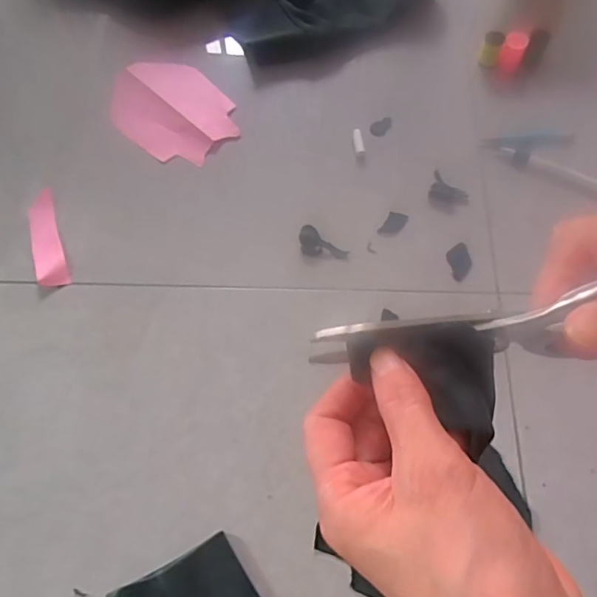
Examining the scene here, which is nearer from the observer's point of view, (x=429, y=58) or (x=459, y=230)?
(x=459, y=230)

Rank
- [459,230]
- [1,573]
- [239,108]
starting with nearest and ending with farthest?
[1,573]
[459,230]
[239,108]

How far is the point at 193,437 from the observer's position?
16.28 inches

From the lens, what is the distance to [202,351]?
0.440m

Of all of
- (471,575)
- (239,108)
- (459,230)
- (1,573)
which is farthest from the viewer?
(239,108)

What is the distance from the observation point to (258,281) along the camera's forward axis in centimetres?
46.5

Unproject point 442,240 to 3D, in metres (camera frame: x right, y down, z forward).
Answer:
(0.131, -0.053, 0.478)

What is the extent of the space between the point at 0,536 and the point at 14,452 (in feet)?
0.194

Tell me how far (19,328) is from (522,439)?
0.423 metres

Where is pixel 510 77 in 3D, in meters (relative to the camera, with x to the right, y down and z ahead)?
(0.223, -0.232, 0.551)

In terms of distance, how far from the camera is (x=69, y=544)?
15.10 inches

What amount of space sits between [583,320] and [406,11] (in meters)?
0.512

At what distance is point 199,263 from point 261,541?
9.32 inches

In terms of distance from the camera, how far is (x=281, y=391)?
42.2cm

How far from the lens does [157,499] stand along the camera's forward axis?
0.394m

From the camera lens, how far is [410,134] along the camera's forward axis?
0.533 metres

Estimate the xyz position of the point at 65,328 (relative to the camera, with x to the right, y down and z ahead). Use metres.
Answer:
(-0.199, 0.025, 0.448)

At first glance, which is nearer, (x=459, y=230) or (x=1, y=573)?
(x=1, y=573)

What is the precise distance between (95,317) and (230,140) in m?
0.216

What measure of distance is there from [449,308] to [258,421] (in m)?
0.188

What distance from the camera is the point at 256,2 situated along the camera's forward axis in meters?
0.574

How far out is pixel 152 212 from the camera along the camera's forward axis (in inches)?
19.65

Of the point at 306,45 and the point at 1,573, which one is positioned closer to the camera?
the point at 1,573
